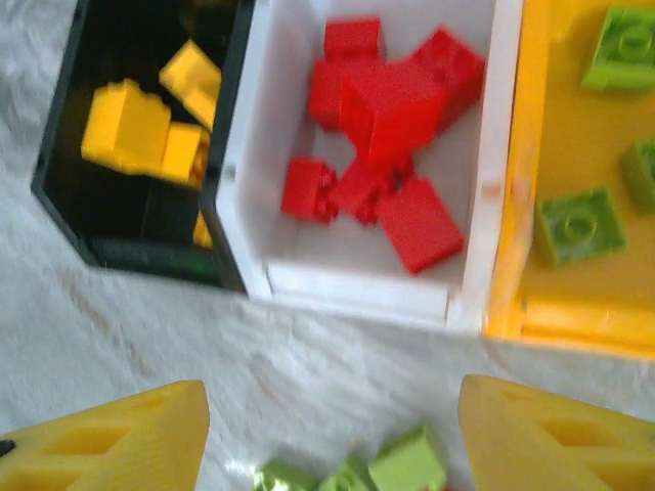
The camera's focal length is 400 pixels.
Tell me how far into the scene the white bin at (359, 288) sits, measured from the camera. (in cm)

roughly 19.5 cm

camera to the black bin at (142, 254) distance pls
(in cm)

roughly 23.6 cm

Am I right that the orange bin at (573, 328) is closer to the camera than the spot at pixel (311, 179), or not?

yes

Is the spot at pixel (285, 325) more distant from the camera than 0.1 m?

yes

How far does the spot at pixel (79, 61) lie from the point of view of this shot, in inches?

roughly 9.0 in

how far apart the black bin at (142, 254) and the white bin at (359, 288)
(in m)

roughly 0.133 m

